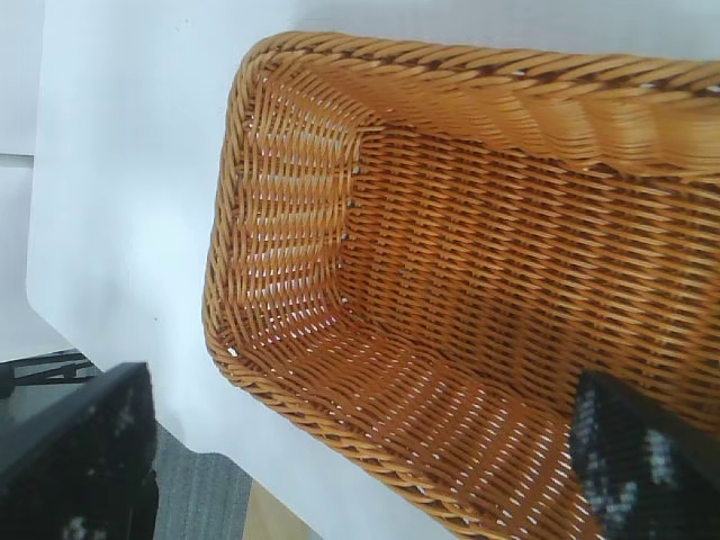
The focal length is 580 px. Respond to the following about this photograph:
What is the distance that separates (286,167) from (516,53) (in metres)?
0.15

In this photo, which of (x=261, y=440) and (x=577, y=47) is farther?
(x=261, y=440)

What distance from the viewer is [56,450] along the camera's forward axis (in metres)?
0.09

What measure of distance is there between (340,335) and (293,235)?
6.8 cm

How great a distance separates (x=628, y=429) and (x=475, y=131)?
0.21 meters

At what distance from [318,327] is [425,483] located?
0.458ft

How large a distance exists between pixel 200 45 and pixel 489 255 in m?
0.29

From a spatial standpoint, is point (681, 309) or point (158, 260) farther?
point (158, 260)

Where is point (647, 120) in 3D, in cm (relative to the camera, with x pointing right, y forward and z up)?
(10.0, 20.6, 4.8)

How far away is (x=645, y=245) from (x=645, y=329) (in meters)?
0.04

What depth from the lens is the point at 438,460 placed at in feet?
0.85

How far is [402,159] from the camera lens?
1.101 ft

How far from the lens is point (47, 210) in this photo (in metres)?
0.62

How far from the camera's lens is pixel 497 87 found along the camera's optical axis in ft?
0.72

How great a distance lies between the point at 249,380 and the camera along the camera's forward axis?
0.30 m

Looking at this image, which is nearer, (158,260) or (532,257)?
(532,257)

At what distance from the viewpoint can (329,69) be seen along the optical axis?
26.3 cm

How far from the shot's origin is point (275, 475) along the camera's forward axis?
0.42 metres

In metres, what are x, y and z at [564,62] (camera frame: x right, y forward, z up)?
(0.070, 0.202, 0.068)

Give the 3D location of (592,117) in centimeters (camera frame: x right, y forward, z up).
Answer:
(8.5, 21.7, 5.2)

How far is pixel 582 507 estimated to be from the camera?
0.24 m
